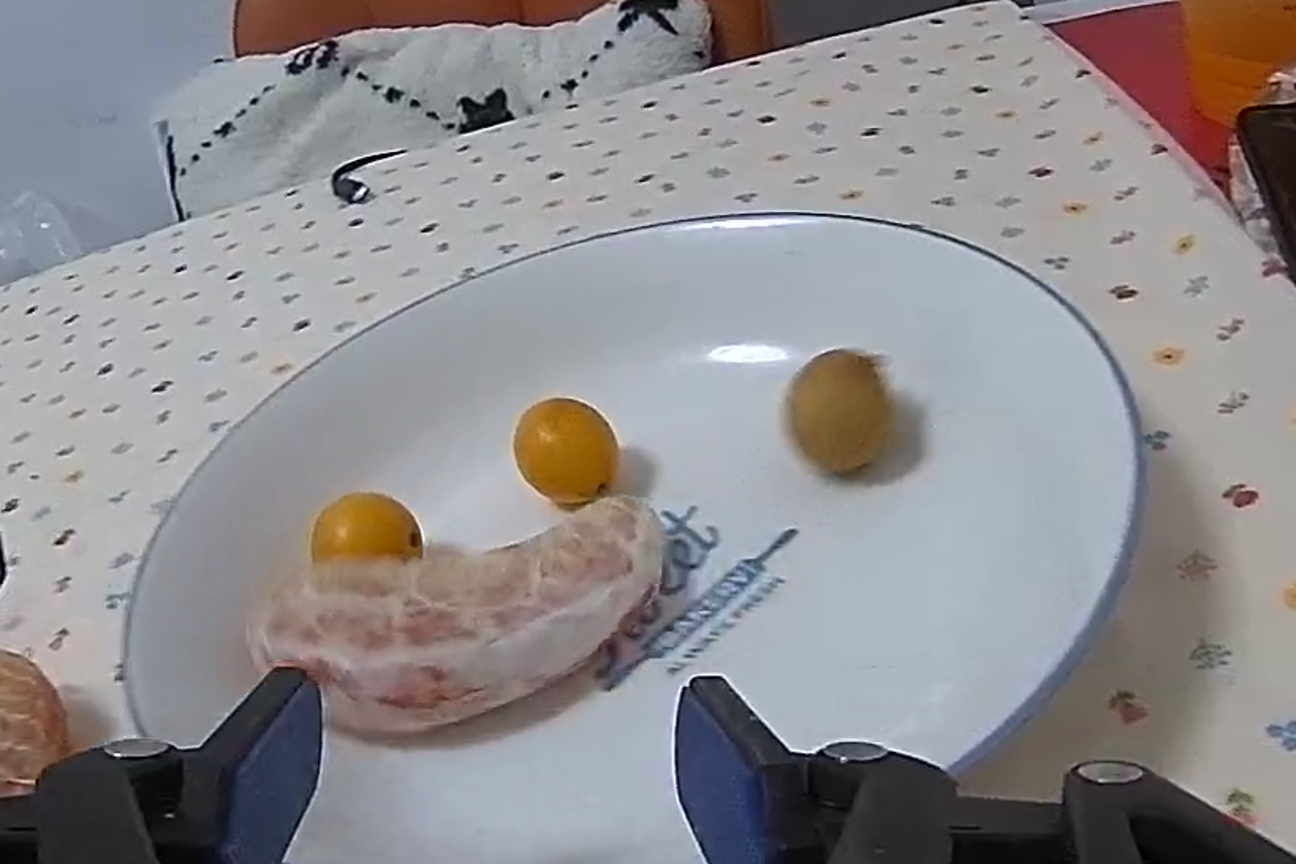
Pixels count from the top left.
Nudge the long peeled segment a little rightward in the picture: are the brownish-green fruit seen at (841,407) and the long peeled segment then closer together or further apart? closer together
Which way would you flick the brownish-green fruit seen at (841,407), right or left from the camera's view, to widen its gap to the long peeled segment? right
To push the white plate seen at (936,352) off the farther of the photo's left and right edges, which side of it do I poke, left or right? right
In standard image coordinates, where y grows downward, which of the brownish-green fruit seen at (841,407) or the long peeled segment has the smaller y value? the brownish-green fruit
